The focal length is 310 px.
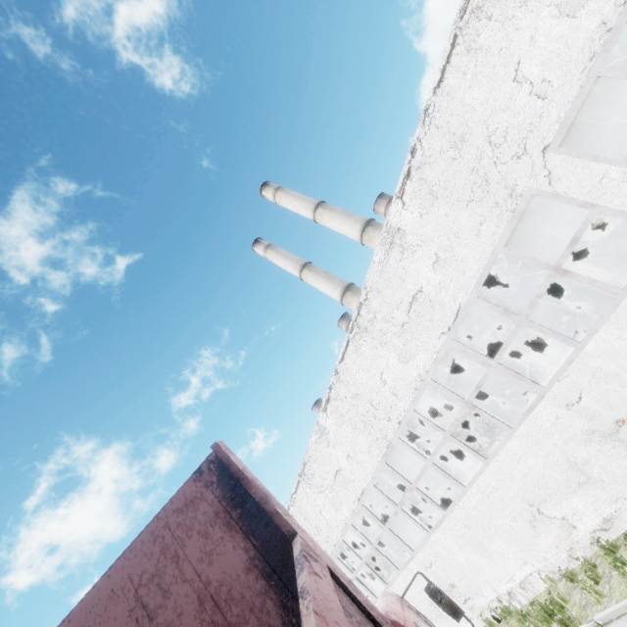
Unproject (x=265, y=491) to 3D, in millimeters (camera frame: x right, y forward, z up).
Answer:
(-410, 2652, -1504)

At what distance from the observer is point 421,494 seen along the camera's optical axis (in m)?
10.3

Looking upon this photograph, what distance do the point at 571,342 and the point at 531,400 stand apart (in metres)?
8.25

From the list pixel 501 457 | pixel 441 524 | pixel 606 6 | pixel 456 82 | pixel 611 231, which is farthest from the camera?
pixel 611 231

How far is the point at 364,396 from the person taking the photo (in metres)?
10.7

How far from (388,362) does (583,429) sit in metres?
4.73

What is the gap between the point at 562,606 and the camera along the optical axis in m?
7.41

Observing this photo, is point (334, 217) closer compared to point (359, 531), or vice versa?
point (359, 531)

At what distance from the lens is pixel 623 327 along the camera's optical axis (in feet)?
20.3

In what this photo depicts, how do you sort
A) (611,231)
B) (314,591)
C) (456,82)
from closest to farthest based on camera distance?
(314,591) < (456,82) < (611,231)

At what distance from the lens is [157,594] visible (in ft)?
8.29

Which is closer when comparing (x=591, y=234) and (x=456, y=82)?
(x=456, y=82)

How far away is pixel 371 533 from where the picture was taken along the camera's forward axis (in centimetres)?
4731

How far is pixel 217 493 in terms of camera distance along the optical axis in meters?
2.87

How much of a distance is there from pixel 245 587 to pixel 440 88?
30.2 ft

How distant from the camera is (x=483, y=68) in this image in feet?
21.3

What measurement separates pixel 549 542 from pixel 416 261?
26.4 feet

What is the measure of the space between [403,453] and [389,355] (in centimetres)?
2040

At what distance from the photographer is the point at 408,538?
67.3ft

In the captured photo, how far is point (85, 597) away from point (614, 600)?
9.32 meters

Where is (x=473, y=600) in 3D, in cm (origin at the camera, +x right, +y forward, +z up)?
(513, 1005, -918)

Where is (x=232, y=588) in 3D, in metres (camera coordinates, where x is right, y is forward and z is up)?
(-0.63, 2.44, -2.13)

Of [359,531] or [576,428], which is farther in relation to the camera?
[359,531]
